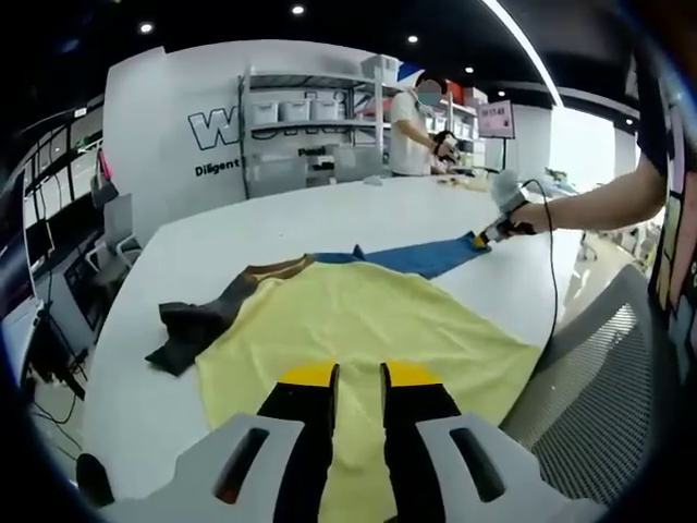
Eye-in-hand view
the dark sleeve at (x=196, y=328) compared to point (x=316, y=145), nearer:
dark sleeve at (x=196, y=328)
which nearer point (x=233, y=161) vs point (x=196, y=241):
point (x=196, y=241)
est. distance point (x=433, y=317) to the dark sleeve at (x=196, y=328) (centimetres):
31.8
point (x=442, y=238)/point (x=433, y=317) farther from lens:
point (x=442, y=238)
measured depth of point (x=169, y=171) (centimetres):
175.7
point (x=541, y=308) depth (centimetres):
28.7
